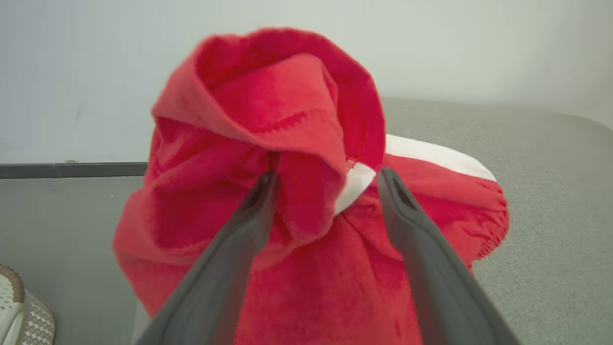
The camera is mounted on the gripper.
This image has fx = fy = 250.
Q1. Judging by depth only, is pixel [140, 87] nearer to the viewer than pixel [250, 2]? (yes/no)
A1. No

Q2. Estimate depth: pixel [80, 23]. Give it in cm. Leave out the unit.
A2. 36.8

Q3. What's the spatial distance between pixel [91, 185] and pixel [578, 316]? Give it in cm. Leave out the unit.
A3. 77.0

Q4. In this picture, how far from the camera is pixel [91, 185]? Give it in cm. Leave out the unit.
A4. 52.6

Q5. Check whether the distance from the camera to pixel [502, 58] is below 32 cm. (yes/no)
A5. No

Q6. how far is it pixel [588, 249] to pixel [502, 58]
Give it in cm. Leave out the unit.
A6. 36.4

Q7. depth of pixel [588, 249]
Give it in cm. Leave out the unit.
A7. 26.9

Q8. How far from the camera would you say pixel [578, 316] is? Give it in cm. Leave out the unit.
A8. 21.6

